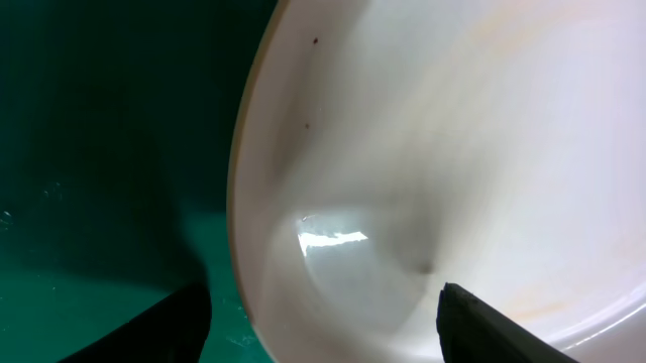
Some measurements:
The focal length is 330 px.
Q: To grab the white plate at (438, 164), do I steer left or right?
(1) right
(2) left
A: 1
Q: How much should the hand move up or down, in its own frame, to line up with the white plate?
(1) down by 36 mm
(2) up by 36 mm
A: 2
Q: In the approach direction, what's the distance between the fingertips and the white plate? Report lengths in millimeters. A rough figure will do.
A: 16 mm.
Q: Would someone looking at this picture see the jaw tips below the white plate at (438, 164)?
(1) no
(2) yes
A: 2
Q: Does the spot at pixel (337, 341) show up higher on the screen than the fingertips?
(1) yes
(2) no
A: 2
